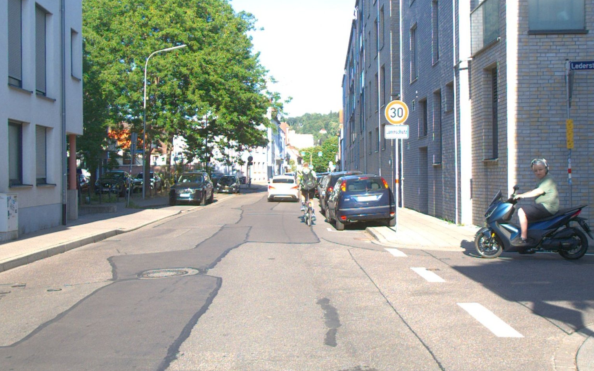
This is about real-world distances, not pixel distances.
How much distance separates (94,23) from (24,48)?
24291mm

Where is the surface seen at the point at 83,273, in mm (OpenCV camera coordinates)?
(-3130, 1229, 9311)

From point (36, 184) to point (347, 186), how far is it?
8276 mm

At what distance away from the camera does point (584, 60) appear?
44.9ft

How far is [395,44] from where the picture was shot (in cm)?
2963

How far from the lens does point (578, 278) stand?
8.78 metres

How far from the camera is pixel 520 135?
46.9ft

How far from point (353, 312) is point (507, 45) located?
970 cm

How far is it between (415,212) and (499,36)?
9.20 metres

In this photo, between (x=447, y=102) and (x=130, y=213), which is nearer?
(x=447, y=102)

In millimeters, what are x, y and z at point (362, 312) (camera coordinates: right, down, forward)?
(683, 1259, 6619)

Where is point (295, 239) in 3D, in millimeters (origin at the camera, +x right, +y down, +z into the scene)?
(-35, 1157, 14306)

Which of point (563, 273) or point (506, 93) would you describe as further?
point (506, 93)

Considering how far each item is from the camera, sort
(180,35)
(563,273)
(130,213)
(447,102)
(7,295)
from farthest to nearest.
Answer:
1. (180,35)
2. (130,213)
3. (447,102)
4. (563,273)
5. (7,295)

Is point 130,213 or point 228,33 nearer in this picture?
point 130,213

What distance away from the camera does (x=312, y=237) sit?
15.0 meters

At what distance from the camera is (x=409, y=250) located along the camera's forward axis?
1243cm

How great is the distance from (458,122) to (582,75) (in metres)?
3.87

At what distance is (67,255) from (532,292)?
8.21m

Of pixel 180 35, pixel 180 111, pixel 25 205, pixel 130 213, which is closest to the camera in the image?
pixel 25 205

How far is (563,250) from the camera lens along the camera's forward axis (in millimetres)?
10861

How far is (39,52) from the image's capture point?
57.6 feet

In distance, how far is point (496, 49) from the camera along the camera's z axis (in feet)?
49.7
